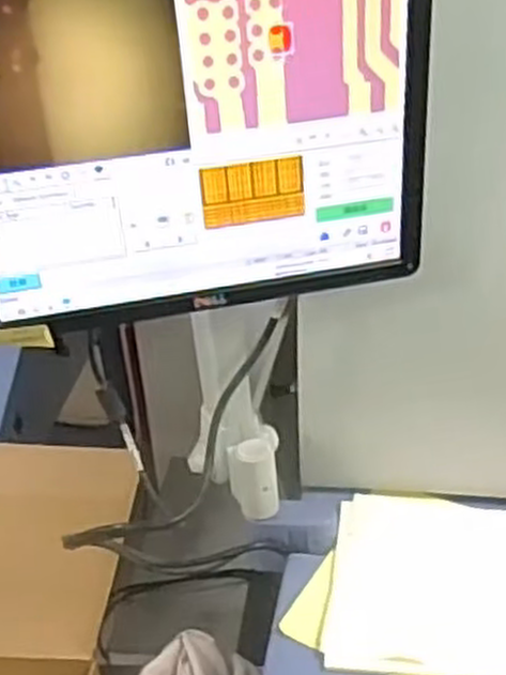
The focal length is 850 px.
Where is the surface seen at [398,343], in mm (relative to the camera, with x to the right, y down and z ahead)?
(152, 8, 889)

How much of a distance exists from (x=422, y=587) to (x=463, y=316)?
278mm

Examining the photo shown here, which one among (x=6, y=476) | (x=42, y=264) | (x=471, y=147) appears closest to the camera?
(x=42, y=264)

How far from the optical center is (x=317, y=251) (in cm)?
72.5

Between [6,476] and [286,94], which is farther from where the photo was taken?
[6,476]

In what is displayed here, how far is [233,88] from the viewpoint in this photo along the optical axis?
25.81 inches

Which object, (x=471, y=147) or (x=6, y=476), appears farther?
(x=6, y=476)

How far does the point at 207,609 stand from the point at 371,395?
0.666 metres

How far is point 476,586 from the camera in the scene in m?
0.811

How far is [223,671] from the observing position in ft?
3.026

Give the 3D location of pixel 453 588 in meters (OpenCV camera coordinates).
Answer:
(0.198, 0.248, 0.809)

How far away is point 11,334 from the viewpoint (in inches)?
27.41

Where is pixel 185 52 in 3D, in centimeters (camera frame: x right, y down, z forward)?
(-4.7, -19.8, 64.0)

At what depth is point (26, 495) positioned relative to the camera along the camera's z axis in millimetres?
1264

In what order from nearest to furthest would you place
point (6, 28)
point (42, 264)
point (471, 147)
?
point (6, 28) → point (42, 264) → point (471, 147)

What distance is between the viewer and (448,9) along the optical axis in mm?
814

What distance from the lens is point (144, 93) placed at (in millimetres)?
647

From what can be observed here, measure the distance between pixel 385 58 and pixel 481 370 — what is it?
35.3cm

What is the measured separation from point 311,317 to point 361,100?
25.6cm

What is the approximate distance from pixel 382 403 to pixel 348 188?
0.283m

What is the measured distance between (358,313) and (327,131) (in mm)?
241

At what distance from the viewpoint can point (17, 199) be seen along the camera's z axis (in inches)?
25.93

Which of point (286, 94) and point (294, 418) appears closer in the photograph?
point (286, 94)
